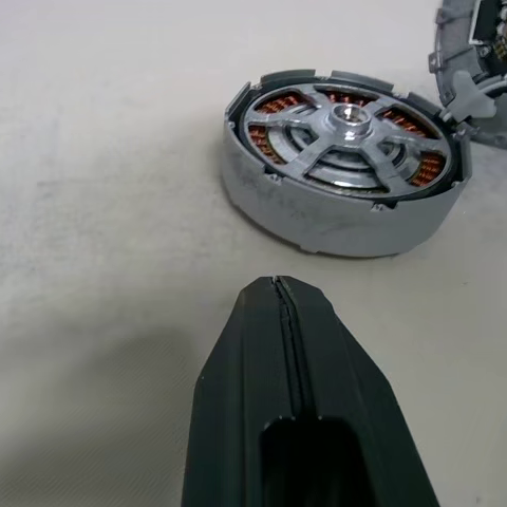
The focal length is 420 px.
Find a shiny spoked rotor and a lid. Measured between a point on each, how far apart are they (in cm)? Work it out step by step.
Shiny spoked rotor: pixel (356, 142), depth: about 15.4 cm
Lid: pixel (504, 60), depth: about 14.3 cm
Difference across the image: about 5.5 cm
Depth difference = 15.4 - 14.3 = 1.1 cm
Distance = sqrt(difference across the image^2 + depth difference^2) = sqrt(5.5^2 + 1.1^2) = 5.6 cm
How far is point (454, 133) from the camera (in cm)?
16.2
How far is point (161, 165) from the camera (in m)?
0.17
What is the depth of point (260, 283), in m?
0.09
